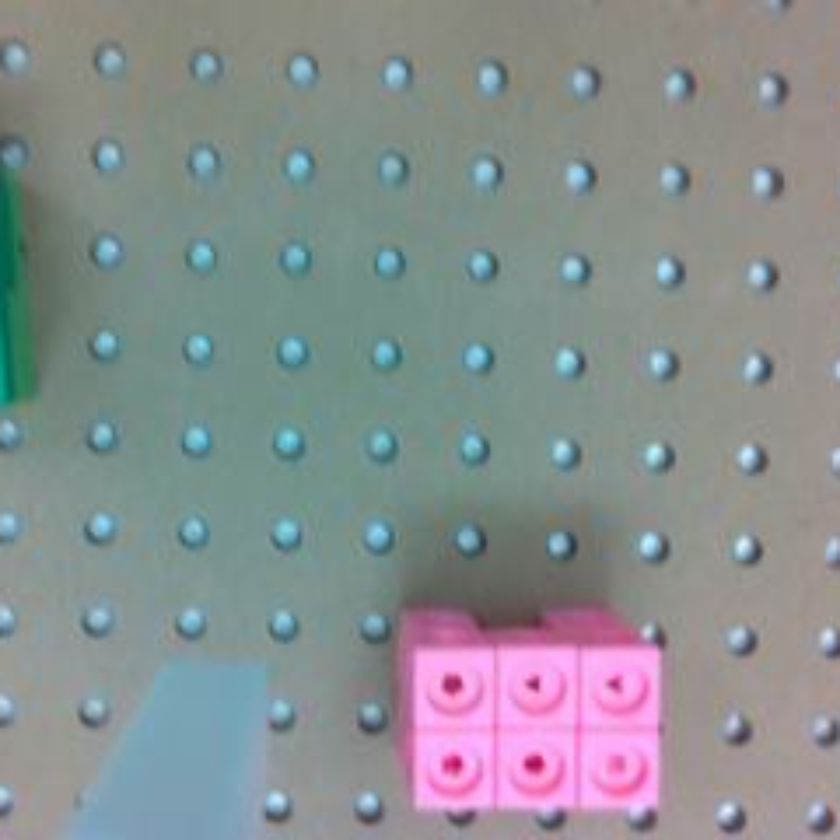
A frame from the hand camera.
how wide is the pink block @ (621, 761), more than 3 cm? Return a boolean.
false
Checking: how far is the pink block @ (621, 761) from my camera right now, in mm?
261 mm
